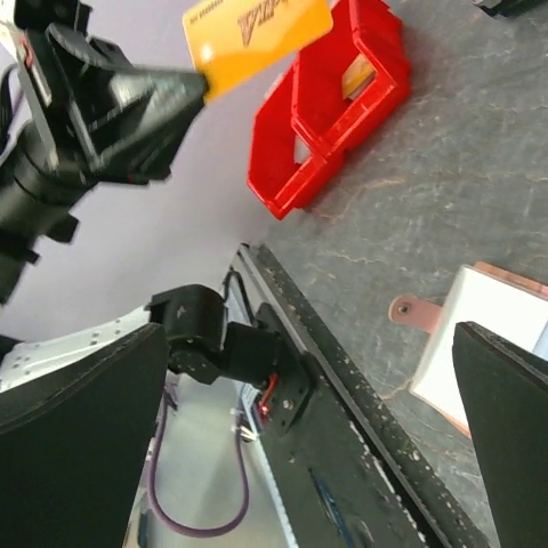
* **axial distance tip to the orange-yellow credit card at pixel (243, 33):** 180 mm
